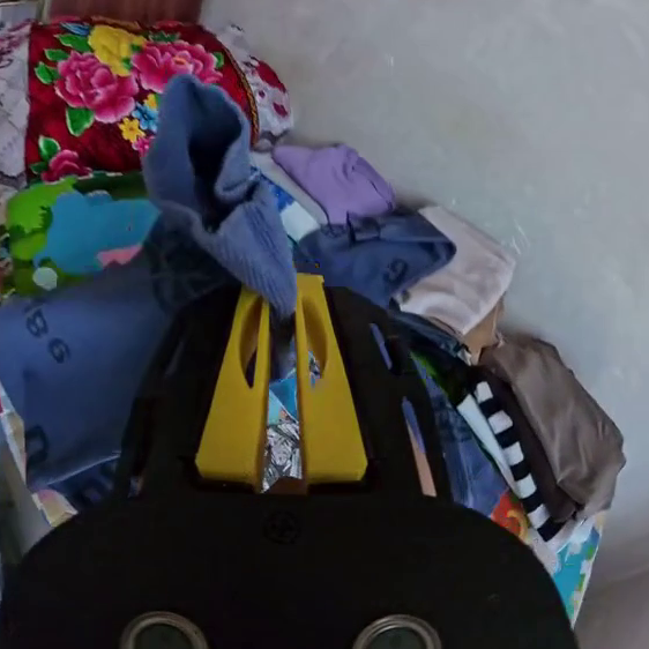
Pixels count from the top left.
distance camera pixel <559, 244> -> 628 mm
Which has the larger depth value, pixel <211, 395> or pixel <556, 289>? -> Pixel <556, 289>
Is pixel <330, 14> further back in the scene than pixel <546, 387>? (yes/no) -> Yes
From where this photo was taken, how far away is pixel <402, 221>? -> 678 mm
how far apart pixel <546, 387> and pixel <211, 395> -> 675 mm
need distance pixel <58, 139> to pixel <556, 289> -> 1146 mm
